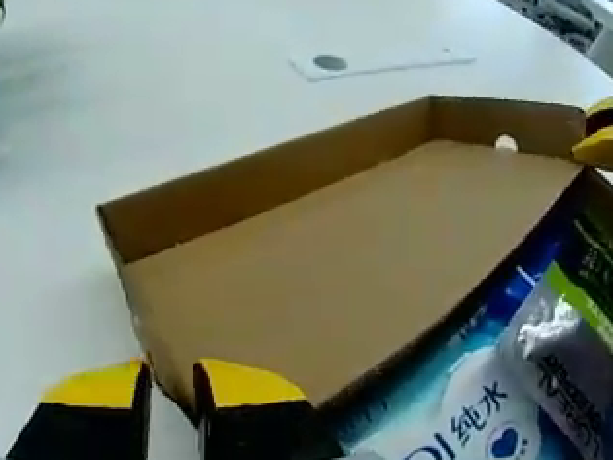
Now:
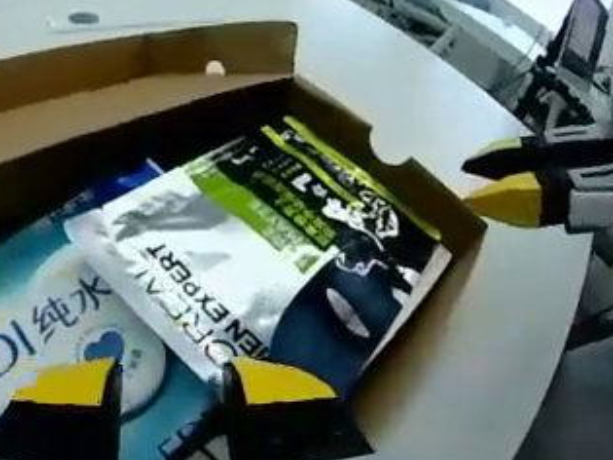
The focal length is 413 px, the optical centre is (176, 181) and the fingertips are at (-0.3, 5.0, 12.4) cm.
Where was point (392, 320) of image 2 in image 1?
out of view
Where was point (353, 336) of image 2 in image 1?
out of view
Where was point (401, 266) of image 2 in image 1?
out of view
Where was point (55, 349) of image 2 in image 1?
[471, 451]
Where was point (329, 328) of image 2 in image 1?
out of view
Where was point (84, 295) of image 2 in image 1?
[488, 400]
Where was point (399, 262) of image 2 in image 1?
out of view
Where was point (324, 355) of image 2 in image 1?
out of view
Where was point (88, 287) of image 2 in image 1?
[490, 392]
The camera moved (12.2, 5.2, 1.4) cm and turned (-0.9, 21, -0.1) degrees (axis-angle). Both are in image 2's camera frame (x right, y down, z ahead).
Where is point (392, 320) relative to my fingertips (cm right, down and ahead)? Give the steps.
Match in image 1: out of view, so can't triangulate
Estimated depth ≈ 14.9 cm
Right of the camera ≈ 9.1 cm
Down from the camera ≈ 5.8 cm
Offset = (right, down, depth) - fingertips = (9.1, 5.8, 14.9) - (-0.3, 5.0, 12.4) = (9.4, 0.8, 2.5) cm
Between the fingers? no
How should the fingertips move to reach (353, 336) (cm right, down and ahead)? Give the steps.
Match in image 1: out of view, so can't triangulate
Estimated depth ≈ 14.3 cm
Right of the camera ≈ 6.9 cm
Down from the camera ≈ 6.1 cm
Offset = (right, down, depth) - fingertips = (6.9, 6.1, 14.3) - (-0.3, 5.0, 12.4) = (7.2, 1.1, 1.9) cm
Between the fingers? no
